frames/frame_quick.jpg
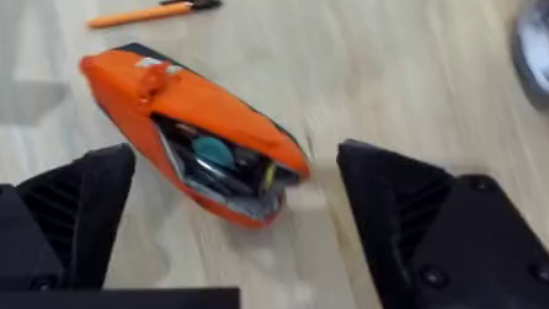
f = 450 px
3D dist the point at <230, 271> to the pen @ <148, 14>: 11 in
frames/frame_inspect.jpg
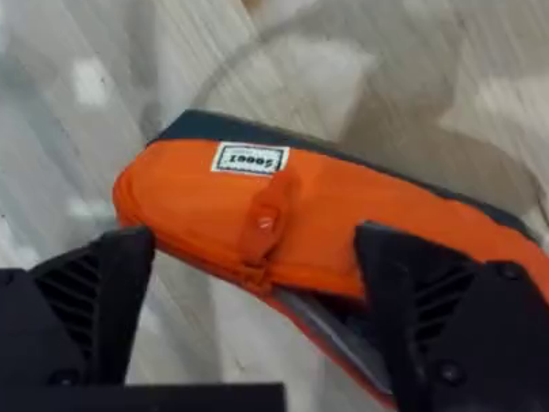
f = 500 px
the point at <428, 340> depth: 5 in
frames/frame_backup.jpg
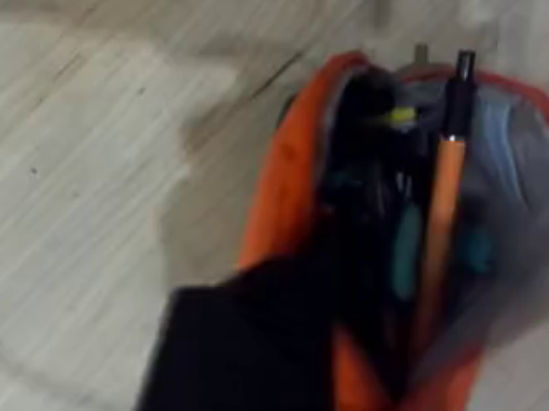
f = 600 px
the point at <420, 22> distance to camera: 11 in
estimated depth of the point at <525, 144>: 8 in
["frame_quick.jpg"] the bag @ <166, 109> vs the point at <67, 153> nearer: the bag @ <166, 109>
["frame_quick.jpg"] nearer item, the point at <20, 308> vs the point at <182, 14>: the point at <20, 308>
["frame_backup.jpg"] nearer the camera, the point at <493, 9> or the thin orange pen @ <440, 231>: the thin orange pen @ <440, 231>
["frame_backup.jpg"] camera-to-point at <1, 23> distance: 10 in
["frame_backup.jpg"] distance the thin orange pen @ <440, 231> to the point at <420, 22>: 4 in
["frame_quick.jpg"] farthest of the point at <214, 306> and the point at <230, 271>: the point at <230, 271>
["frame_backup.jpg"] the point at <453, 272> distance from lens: 9 in
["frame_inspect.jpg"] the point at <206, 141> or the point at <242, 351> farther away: the point at <242, 351>
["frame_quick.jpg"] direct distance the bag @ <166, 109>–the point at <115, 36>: 6 in
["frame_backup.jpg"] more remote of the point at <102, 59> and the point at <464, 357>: the point at <102, 59>
